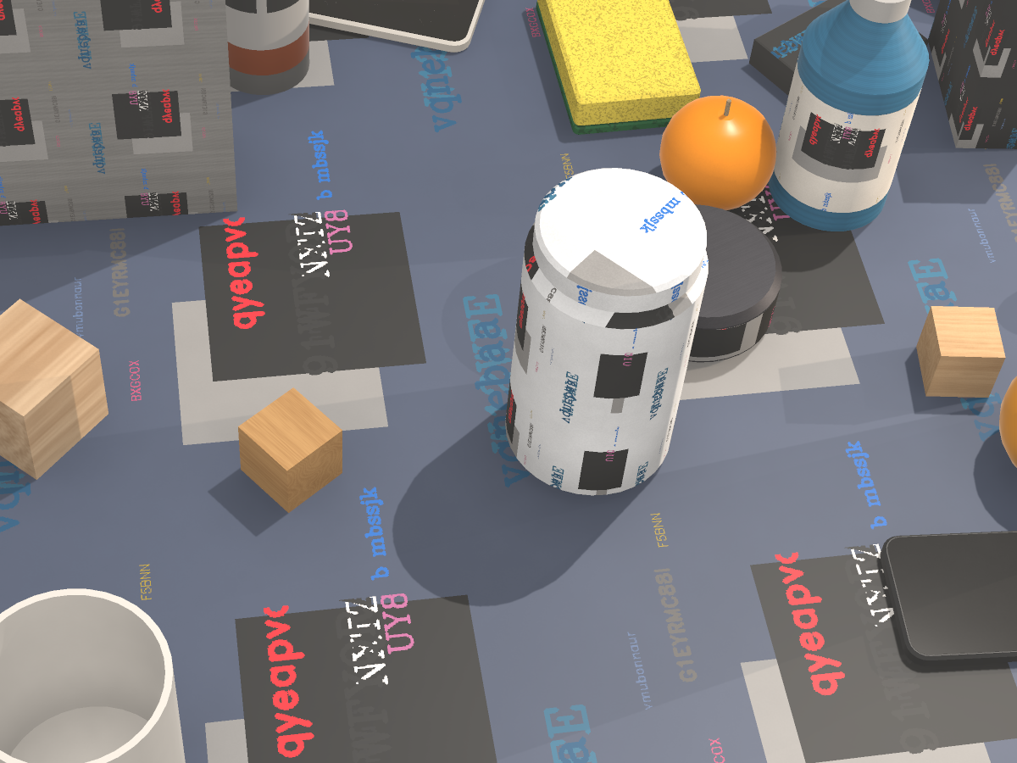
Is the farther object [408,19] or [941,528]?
[408,19]

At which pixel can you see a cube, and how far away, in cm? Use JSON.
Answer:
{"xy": [45, 389], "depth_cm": 90.7}

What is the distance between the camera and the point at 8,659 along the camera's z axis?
799 millimetres

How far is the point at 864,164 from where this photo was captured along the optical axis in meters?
1.032

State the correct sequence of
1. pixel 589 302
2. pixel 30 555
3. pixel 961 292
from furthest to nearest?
pixel 961 292, pixel 30 555, pixel 589 302

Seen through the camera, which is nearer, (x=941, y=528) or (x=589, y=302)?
(x=589, y=302)

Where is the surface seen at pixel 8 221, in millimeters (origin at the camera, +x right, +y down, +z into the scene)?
(-262, -84, 1031)

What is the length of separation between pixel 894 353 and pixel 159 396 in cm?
37.7

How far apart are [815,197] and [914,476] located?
0.171 meters

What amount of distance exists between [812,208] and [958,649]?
27.2cm

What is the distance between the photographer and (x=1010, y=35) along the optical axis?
1052mm

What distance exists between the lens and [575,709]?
88.0 centimetres

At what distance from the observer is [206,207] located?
1045 millimetres

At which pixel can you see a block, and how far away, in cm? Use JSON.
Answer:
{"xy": [960, 352], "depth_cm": 98.2}

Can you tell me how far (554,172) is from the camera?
1086 mm

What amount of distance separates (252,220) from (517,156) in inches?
6.03

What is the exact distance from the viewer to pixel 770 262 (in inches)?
39.67

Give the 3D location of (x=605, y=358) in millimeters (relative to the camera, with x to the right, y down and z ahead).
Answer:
(43, -10, 863)

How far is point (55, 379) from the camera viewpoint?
911 millimetres
